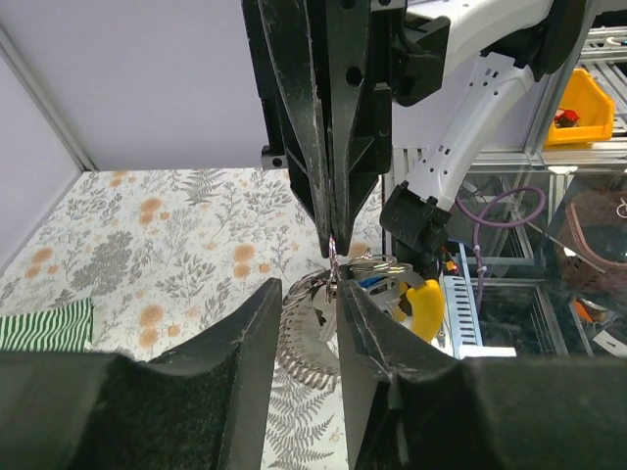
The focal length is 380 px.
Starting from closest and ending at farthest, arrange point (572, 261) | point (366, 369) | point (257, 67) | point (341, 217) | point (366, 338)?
point (366, 369) < point (366, 338) < point (341, 217) < point (257, 67) < point (572, 261)

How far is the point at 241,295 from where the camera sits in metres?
0.623

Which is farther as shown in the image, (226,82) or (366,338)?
(226,82)

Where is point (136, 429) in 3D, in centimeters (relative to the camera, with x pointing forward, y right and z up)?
(3.7, -1.7, -1.8)

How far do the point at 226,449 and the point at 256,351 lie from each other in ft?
0.083

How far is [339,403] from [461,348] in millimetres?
183

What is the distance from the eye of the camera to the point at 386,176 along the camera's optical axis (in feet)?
2.535

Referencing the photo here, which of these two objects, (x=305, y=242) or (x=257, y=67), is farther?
(x=305, y=242)

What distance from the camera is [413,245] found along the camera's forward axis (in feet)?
1.674

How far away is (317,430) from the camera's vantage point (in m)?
0.470

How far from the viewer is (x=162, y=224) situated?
2.471 ft

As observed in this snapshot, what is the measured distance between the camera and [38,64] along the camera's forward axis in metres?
0.770

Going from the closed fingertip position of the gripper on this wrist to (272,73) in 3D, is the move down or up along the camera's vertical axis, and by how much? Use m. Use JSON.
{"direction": "up", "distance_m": 0.105}

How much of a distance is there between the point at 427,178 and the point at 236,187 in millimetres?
439

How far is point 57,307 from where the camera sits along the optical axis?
64.1 cm

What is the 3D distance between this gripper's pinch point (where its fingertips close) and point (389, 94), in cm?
12.0

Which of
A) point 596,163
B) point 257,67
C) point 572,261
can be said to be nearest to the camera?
point 257,67

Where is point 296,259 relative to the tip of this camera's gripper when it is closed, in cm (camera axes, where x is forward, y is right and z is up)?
(50.7, -2.9, -1.5)

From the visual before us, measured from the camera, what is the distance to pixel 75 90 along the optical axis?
80.6 cm

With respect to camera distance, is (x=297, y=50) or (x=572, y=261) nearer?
(x=297, y=50)

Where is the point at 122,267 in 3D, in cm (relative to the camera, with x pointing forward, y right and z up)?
(68.6, -34.9, -5.0)

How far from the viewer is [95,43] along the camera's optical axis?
2.386ft

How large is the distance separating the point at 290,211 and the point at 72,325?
0.415 meters

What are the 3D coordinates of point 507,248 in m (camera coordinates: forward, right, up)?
(0.628, 0.319, -0.013)

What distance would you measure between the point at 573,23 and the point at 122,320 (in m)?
0.728

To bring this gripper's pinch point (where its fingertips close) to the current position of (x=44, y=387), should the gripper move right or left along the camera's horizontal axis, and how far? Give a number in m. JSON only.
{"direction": "left", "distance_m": 0.019}

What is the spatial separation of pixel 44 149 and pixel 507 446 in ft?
3.418
